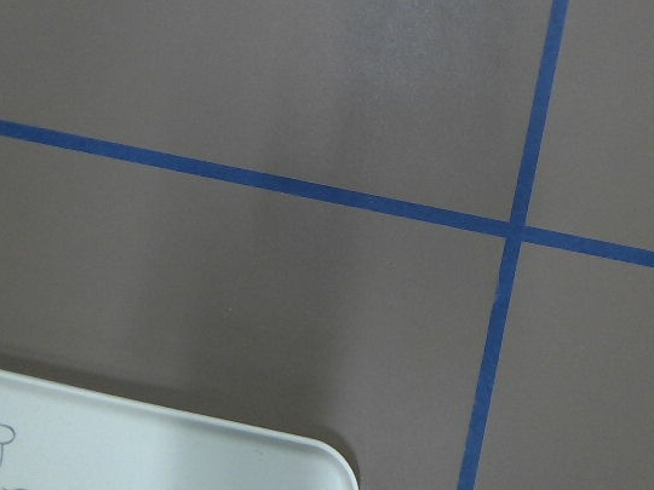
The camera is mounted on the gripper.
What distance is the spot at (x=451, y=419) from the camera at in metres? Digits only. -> 0.343
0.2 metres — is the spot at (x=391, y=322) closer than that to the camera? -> No
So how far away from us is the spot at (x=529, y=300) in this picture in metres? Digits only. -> 0.343
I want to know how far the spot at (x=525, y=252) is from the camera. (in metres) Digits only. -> 0.344
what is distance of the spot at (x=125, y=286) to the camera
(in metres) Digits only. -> 0.357
